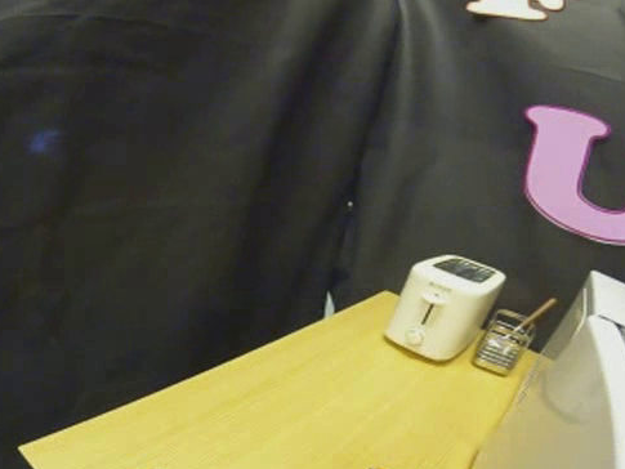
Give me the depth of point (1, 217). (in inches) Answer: 15.2
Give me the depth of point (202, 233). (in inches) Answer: 24.6
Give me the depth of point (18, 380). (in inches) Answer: 17.2
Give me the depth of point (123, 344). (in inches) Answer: 22.5
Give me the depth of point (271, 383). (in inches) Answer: 18.8
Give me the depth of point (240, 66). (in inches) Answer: 22.7
